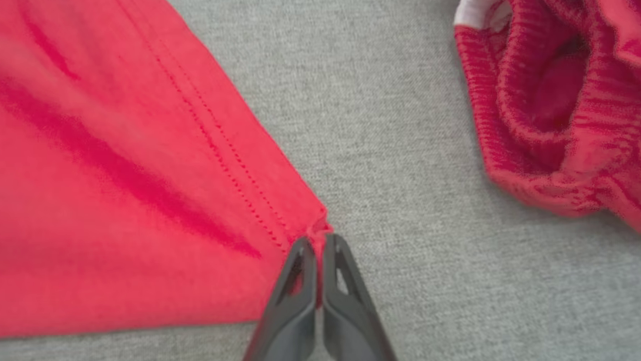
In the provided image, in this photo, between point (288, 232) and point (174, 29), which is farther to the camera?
point (174, 29)

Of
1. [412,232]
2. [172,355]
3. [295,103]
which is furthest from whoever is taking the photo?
[295,103]

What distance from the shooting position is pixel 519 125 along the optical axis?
118mm

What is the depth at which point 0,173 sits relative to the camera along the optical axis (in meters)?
0.107

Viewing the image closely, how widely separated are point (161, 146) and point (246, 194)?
0.099 ft

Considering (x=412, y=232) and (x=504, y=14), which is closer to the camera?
(x=412, y=232)

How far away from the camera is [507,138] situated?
12.5 centimetres

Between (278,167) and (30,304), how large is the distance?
77mm

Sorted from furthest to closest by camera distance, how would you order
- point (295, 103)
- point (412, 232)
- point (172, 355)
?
point (295, 103) > point (412, 232) > point (172, 355)

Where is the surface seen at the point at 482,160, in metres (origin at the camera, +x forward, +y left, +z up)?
(0.128, -0.053, 0.006)

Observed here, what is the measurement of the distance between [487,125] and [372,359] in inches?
3.66

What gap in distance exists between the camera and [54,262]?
9.7cm

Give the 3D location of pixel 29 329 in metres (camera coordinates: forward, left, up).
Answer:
(0.091, 0.076, -0.039)

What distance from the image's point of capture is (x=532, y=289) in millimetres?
108

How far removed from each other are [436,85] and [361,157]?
43 mm

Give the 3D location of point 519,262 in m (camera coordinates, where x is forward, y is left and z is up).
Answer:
(0.112, -0.059, -0.024)

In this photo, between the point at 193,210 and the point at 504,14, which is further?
the point at 504,14

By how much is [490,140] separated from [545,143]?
0.018 m

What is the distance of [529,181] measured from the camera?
106 millimetres

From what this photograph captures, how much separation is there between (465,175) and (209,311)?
0.089 meters

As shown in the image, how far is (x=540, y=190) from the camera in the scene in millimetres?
105

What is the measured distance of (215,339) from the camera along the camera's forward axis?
0.315ft

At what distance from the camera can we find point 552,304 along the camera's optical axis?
0.106 meters
